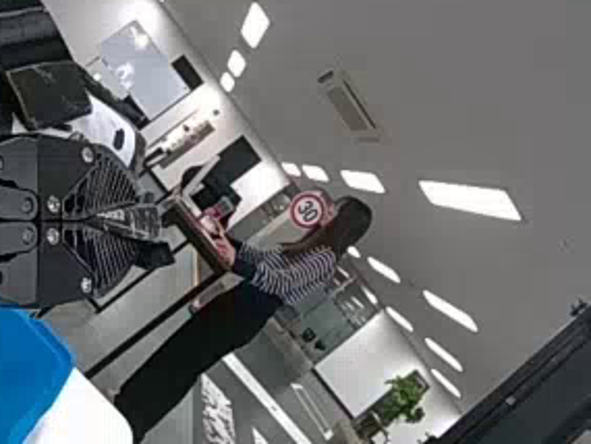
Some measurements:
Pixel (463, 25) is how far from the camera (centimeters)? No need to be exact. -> About 258 centimeters from the camera.
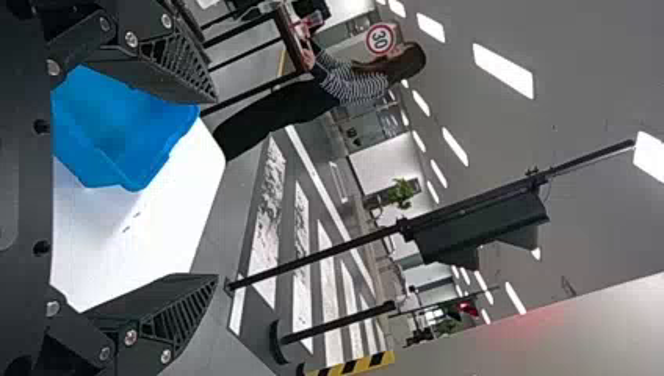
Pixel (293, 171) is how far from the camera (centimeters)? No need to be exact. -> About 463 centimeters from the camera.
